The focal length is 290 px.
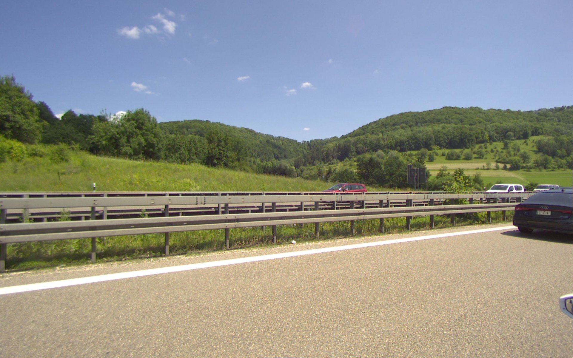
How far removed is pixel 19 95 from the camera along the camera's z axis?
38701 mm

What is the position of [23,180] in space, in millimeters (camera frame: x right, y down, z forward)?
(-19877, -58, 21984)

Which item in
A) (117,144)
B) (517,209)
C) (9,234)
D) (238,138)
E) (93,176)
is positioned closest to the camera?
(9,234)

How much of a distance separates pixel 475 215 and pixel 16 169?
106ft

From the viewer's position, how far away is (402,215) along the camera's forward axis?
443 inches

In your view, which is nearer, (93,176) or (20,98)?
(93,176)

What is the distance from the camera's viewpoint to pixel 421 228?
10227mm

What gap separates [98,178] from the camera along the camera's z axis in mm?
25126

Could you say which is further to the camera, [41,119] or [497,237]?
[41,119]

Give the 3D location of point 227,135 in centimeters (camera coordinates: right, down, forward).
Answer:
(-1335, -969, 6455)

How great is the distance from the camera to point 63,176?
24.0m

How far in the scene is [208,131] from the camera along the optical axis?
64.7m

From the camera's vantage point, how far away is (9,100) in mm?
37504

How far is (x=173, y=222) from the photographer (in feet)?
20.4

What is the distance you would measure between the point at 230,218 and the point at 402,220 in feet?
23.3

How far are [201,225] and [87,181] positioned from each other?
2222cm

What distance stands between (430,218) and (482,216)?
3792 millimetres

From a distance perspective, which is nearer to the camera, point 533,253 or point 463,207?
point 533,253

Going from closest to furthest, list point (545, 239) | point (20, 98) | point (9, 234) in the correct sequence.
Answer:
point (9, 234) → point (545, 239) → point (20, 98)

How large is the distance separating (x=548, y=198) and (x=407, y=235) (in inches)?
161

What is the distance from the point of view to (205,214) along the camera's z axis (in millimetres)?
7842

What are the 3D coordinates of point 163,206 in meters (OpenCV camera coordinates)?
(-2.75, 0.54, 6.45)

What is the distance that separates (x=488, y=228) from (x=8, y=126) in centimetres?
5376
